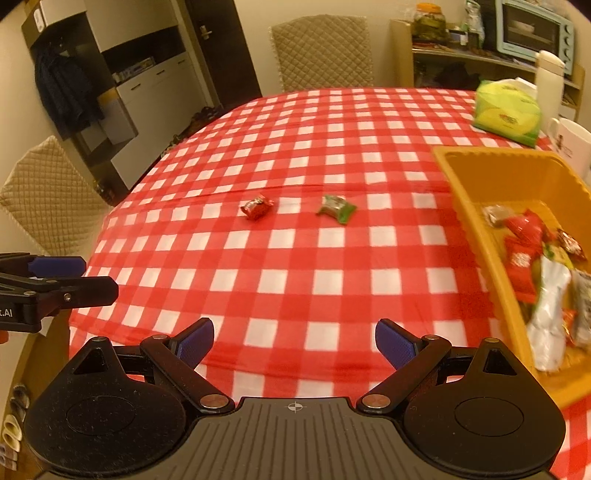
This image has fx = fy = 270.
Operator: is the point at (151, 193) further away than 30 in from cam
(A) Yes (B) No
Robot: (B)
Operator: Is the point at (373, 187) less than 10 in from the camera?
(A) Yes (B) No
Robot: (B)
Operator: How far away does the point at (99, 238) sit from the point where this was shot?
(A) 22.8 in (B) 32.3 in (C) 16.1 in
Robot: (C)
Operator: Checking: how far is the point at (110, 192) from the point at (177, 82)?
(A) 53.5 in (B) 111.3 in
Robot: (A)
Operator: How far from the camera would you say the point at (232, 40) is?
(A) 10.0 in (B) 20.8 in (C) 90.0 in (D) 43.3 in
Robot: (C)
Operator: I'd like the distance from the camera to the point at (443, 283).
(A) 2.0 in (B) 9.2 in (C) 19.5 in (D) 4.3 in
Robot: (B)
Operator: Camera-to-point at (177, 82) range?
(A) 89.1 in (B) 49.3 in
Robot: (A)
